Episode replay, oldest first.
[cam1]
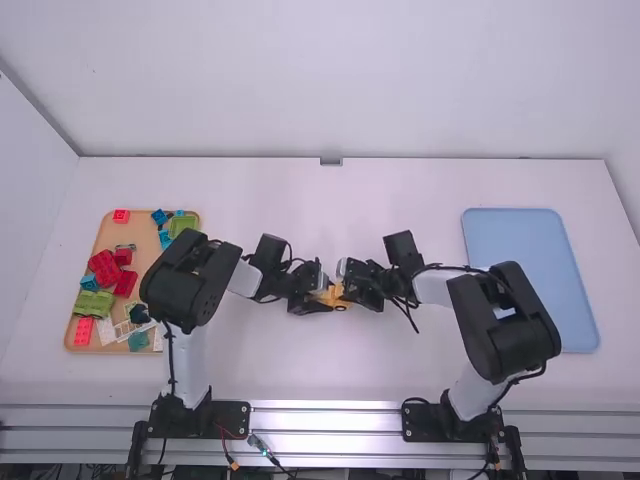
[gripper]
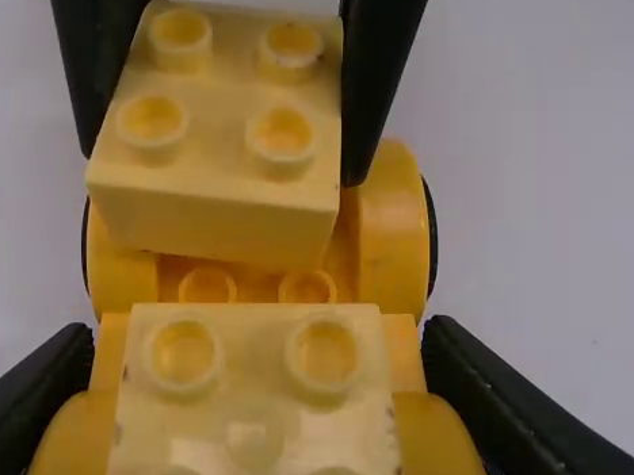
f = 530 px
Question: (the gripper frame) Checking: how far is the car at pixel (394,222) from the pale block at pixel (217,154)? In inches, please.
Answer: approx. 1.3 inches

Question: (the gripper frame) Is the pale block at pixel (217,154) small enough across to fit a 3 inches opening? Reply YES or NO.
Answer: YES

